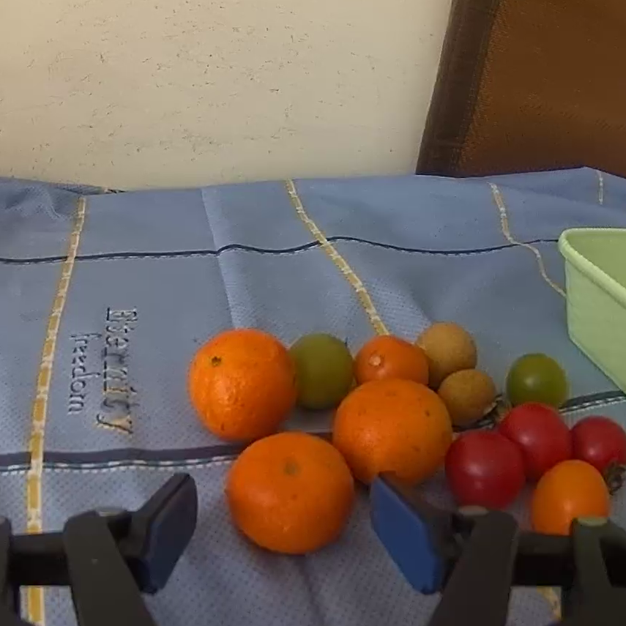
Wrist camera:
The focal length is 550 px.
If the orange @ (288,487) stays put and the smooth red tomato @ (484,464) is nudged so they separate, which way is the smooth red tomato @ (484,464) nudged, right or left, as the camera sees it?
A: left
B: right

B

Suppose the smooth red tomato @ (484,464) got nudged directly toward the orange @ (288,487). Would it move to the right or left in the image?
A: right
B: left

B

